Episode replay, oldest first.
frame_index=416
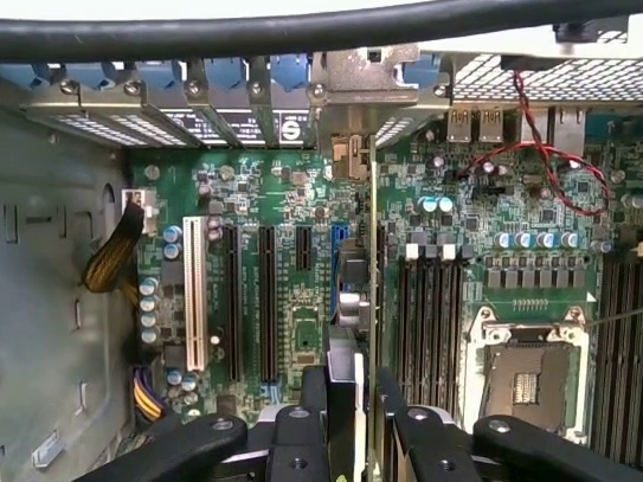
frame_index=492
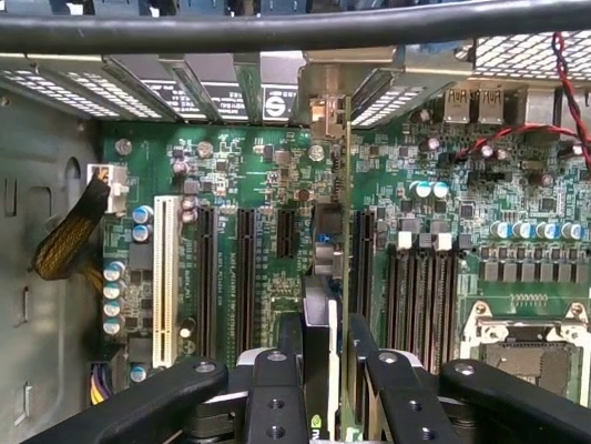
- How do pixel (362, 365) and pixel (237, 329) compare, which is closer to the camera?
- Pixel (362, 365).
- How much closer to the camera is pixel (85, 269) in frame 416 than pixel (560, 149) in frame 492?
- 4.0 centimeters.
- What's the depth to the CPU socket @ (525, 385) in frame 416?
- Approximately 28.2 centimeters.
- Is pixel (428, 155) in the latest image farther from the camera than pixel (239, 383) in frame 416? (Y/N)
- N.
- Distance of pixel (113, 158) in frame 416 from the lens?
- Approximately 25.0 centimeters.
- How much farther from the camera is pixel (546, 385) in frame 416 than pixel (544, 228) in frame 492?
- 4.8 centimeters.
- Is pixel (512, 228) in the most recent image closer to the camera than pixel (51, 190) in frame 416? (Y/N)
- N.
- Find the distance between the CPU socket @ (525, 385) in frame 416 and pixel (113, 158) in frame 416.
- Approximately 27.3 centimeters.
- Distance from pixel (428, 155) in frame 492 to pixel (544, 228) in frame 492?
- Approximately 7.3 centimeters.
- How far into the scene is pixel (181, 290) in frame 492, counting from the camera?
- Approximately 22.8 centimeters.
